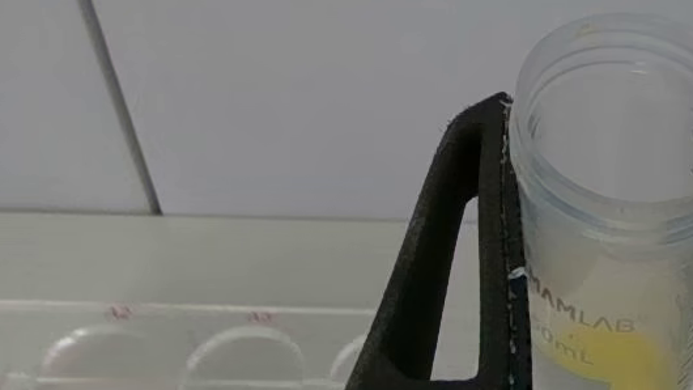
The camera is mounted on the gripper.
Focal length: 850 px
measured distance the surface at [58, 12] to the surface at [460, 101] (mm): 137
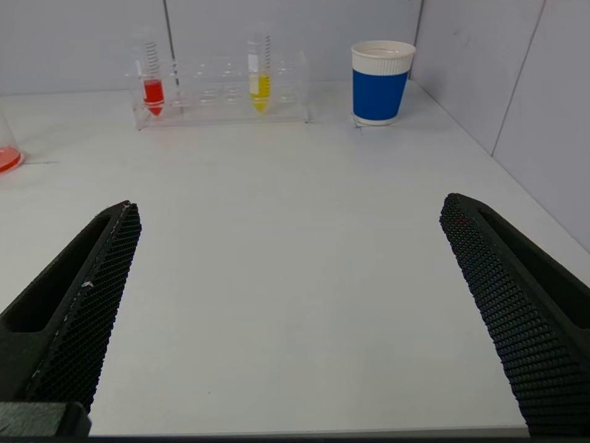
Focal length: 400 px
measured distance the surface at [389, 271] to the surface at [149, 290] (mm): 186
